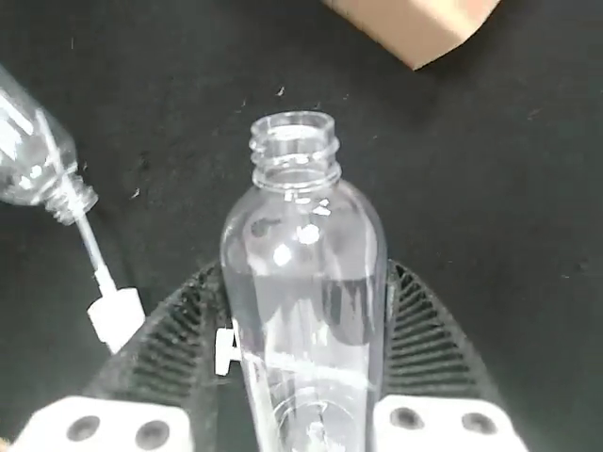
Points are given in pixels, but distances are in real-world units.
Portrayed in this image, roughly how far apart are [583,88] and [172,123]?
236 mm

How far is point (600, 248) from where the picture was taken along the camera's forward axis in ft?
0.86

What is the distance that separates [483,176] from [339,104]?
0.09 metres

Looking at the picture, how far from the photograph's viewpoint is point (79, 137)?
0.719 feet

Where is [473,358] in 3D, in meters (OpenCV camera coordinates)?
(0.037, 0.029, 0.090)

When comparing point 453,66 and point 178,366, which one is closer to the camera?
point 178,366

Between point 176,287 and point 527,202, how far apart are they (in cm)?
20.7

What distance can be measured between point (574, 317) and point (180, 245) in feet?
0.79

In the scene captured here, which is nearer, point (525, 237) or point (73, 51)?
point (73, 51)

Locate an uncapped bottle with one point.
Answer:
(301,226)

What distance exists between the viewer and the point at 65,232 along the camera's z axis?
0.22 m

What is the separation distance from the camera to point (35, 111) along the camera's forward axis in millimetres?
206

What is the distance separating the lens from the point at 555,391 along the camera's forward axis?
26.7 cm

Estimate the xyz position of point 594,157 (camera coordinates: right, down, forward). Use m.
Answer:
(0.178, -0.038, 0.256)

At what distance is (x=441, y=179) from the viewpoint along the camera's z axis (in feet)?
0.80

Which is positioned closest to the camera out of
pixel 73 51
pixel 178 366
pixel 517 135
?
pixel 178 366

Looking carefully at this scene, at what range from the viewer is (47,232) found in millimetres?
222

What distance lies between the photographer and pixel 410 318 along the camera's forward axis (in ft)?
0.34
